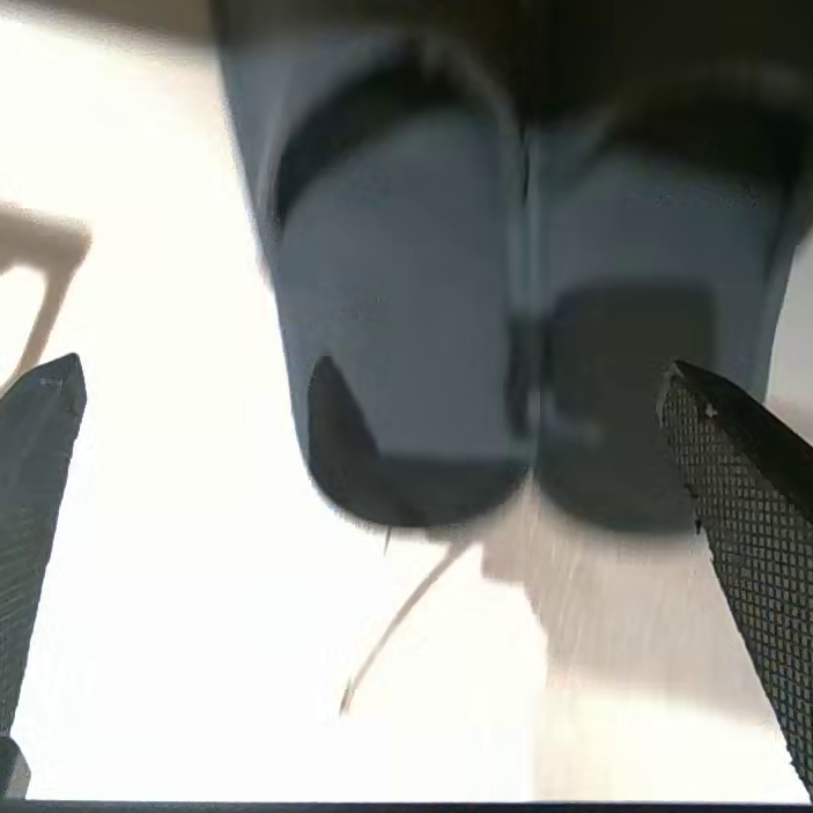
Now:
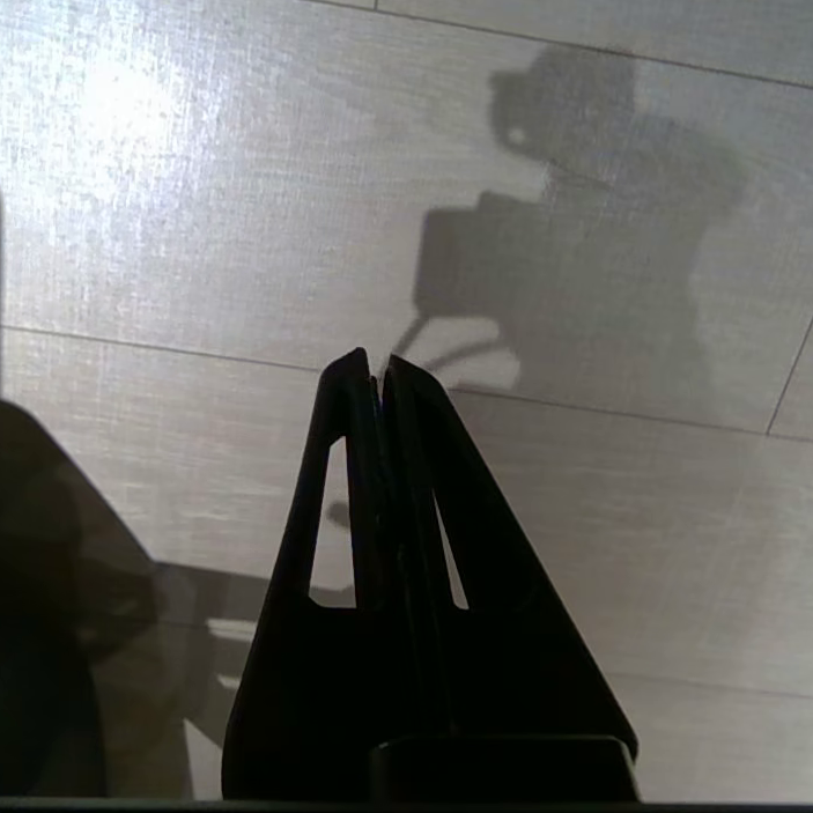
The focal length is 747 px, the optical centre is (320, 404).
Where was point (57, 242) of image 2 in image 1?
out of view
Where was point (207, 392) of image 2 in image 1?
out of view
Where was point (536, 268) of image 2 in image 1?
out of view
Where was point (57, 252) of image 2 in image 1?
out of view
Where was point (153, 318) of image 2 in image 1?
out of view
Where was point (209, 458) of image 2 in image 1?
out of view
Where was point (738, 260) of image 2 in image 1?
out of view
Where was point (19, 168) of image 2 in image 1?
out of view
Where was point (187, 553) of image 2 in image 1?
out of view
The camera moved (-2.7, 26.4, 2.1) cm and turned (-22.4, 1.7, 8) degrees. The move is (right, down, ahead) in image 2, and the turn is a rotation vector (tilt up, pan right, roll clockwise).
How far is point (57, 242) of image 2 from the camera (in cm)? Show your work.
Match in image 1: out of view, so can't triangulate
Estimated depth ≈ 41.1 cm
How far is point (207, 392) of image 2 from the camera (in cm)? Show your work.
Match in image 1: out of view, so can't triangulate
Estimated depth ≈ 43.9 cm
